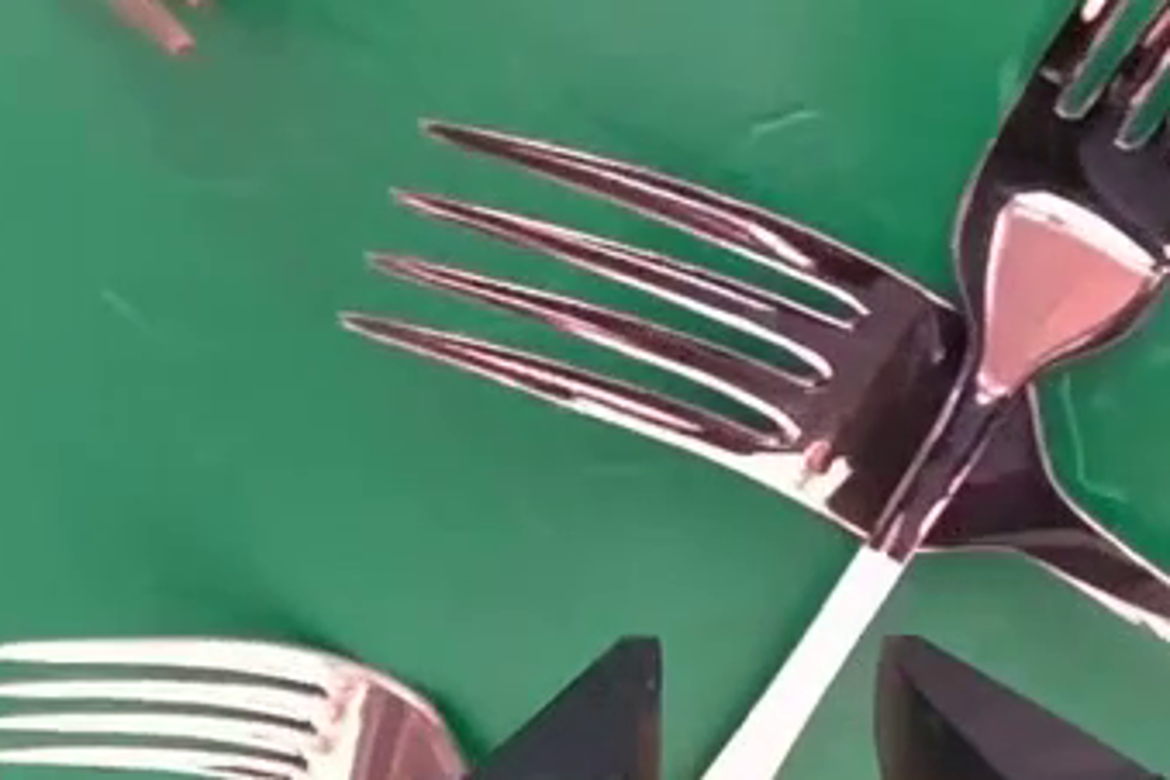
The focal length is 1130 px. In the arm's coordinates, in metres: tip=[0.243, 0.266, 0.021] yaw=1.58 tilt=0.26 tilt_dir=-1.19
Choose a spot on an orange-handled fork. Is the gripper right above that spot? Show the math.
Orange-handled fork: at (992, 339)
Going straight down, the gripper lands at: (822, 611)
Offset right in the image ≈ 0.014 m
Offset up in the image ≈ 0.032 m
Image right, in the arm's axes = (cos(yaw), sin(yaw)) = (cos(1.58), sin(1.58)) = (-0.009, 1.000)
Image up, in the arm's axes = (-sin(yaw), cos(yaw)) = (-1.000, -0.009)
Move = offset right × image right + offset up × image up = 0.014 × (-0.009, 1.000) + 0.032 × (-1.000, -0.009) = (-0.032, 0.014) m
Goal = tip + move = (0.243, 0.266) + (-0.032, 0.014) = (0.211, 0.280) m
Distance to move = √((-0.032)² + 0.014²) = 0.035 m
Lined up (within 0.02 m)? 0.035 ≥ 0.02, so no
